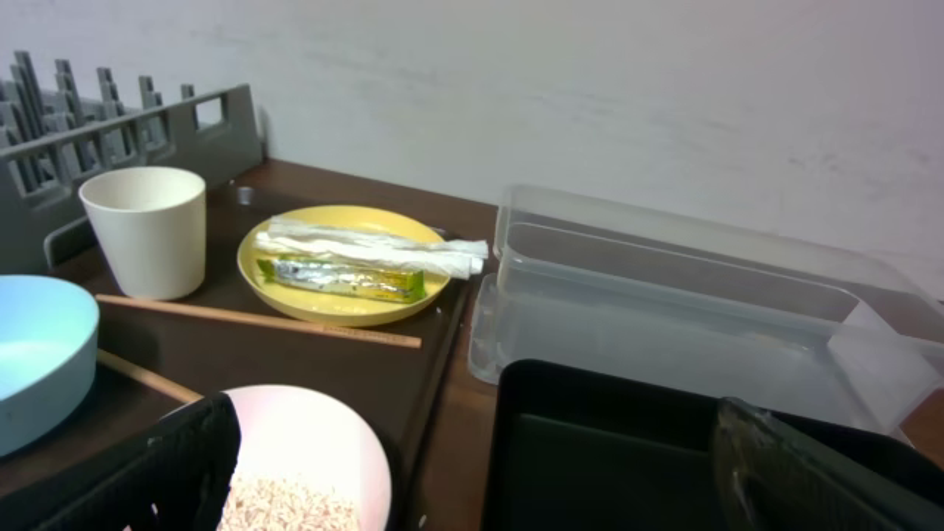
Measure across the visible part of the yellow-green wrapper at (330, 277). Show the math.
Real span ~ 13.1 cm
Edge pixels: (260, 269), (423, 288)
Span in pixels = sqrt((423 - 260)**2 + (288 - 269)**2) = 164 px
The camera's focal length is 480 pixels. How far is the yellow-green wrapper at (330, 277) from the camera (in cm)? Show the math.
Distance = focal length * real span / span in pixels = 480 * 13.1 / 164 = 38.3 cm
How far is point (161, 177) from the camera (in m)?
0.354
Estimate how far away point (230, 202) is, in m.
0.507
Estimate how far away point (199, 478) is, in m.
0.087
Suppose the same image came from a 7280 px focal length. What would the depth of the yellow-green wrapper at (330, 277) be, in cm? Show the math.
Distance = focal length * real span / span in pixels = 7280 * 13.1 / 164 = 581.5 cm
